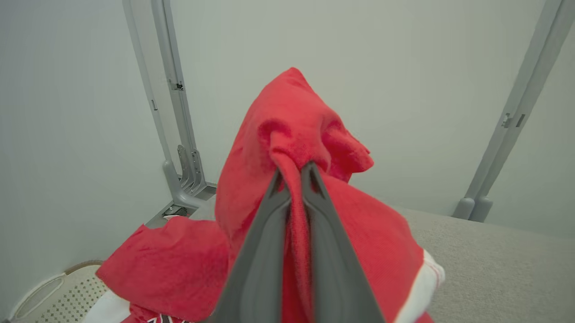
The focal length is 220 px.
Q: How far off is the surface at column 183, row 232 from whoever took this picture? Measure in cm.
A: 25.1 cm
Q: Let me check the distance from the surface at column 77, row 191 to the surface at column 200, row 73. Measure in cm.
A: 44.6 cm
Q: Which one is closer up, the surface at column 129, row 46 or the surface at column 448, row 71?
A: The surface at column 448, row 71
